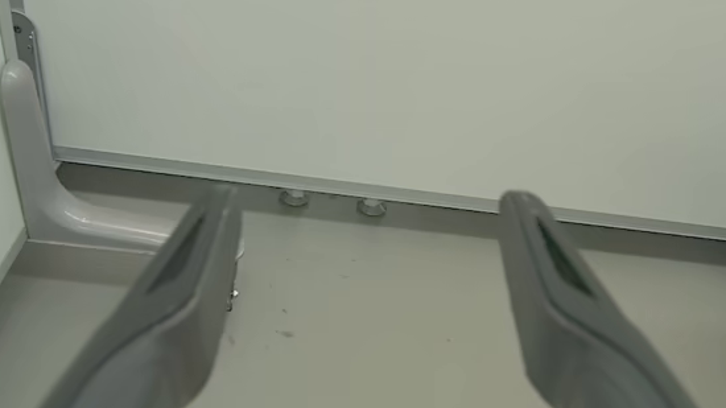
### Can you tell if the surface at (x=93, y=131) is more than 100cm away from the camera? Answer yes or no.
No

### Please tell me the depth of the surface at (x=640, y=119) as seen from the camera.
72.0cm

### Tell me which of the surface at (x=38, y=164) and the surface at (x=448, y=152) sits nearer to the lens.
The surface at (x=38, y=164)

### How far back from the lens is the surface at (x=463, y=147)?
73.4cm

